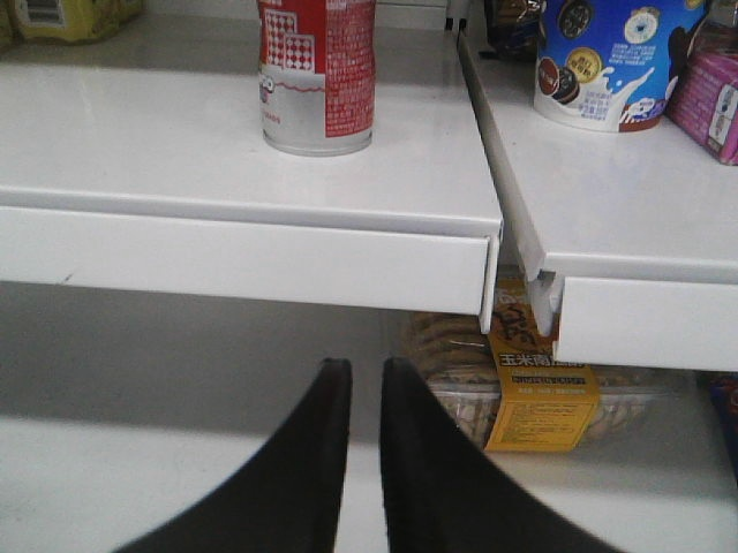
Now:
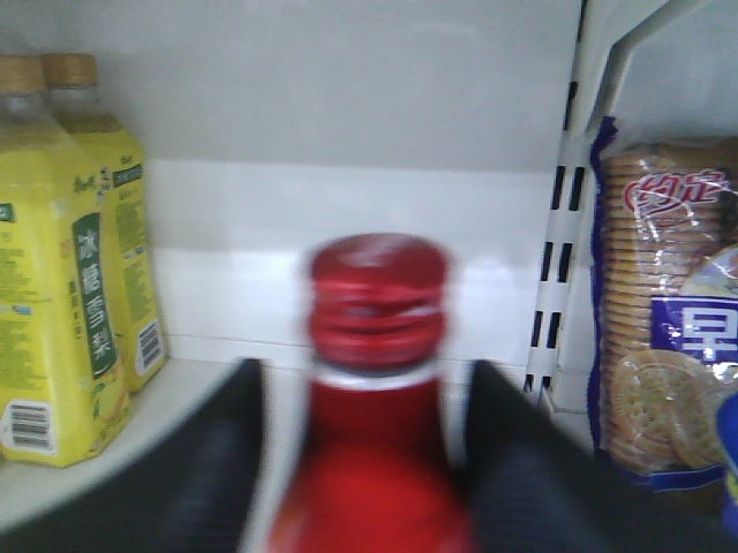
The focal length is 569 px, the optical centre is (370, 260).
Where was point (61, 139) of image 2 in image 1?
out of view
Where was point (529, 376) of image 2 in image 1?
[450, 19]
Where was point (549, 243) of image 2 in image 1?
out of view
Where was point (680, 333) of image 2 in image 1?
out of view
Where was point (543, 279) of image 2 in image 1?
out of view
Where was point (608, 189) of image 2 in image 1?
out of view
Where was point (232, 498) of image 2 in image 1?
on the gripper
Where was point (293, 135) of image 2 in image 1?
out of view
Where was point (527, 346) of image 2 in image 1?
out of view
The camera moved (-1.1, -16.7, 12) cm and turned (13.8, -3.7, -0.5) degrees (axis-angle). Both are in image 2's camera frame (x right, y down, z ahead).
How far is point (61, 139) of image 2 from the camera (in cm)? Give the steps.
Same point in image 1: out of view, so can't triangulate
Depth ~ 29.1 cm
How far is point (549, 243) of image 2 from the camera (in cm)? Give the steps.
Same point in image 1: out of view, so can't triangulate
Depth ~ 36.8 cm
